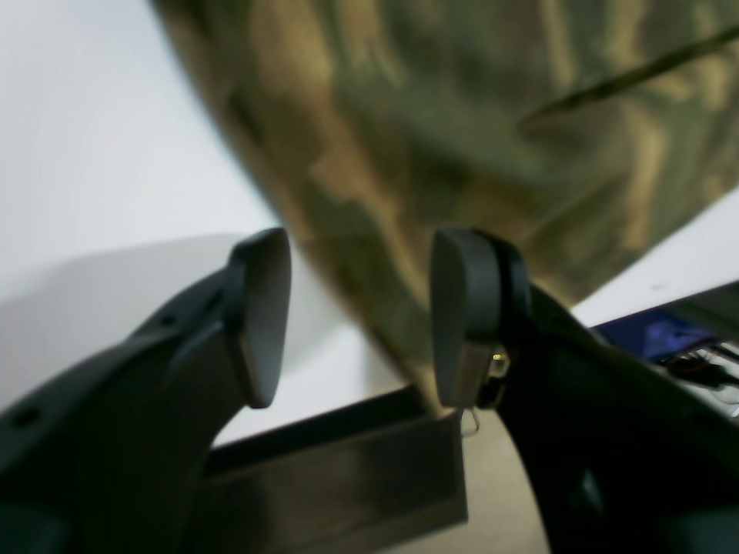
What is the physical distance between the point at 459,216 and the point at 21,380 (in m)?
0.158

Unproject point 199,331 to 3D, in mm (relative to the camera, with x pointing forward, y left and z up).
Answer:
(78, 32, -10)

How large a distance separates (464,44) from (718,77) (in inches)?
4.22

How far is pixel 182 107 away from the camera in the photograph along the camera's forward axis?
0.385 ft

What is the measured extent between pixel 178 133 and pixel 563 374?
11.5 cm

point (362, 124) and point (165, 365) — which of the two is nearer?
point (165, 365)

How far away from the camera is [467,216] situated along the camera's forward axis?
157 mm

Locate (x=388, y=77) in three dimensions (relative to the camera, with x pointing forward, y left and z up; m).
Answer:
(0.131, -0.006, 0.062)

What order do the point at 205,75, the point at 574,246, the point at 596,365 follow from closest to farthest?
the point at 596,365 < the point at 205,75 < the point at 574,246

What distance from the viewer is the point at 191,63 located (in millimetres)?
113

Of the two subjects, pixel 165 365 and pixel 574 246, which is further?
pixel 574 246

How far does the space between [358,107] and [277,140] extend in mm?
27

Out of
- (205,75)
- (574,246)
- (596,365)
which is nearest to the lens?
(596,365)

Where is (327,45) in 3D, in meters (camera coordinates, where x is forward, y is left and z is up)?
(0.121, 0.012, 0.067)

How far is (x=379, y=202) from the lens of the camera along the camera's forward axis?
0.484ft

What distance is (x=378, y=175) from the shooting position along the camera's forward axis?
14.3 cm

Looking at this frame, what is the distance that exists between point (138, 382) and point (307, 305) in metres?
0.098

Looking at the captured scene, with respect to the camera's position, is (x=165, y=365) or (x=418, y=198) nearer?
(x=165, y=365)

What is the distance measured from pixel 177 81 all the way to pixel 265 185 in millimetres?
37

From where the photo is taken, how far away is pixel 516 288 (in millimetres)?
83

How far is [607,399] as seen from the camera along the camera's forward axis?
0.209 feet

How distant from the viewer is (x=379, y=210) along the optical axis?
149 mm

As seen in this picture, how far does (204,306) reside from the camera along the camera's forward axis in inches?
3.30
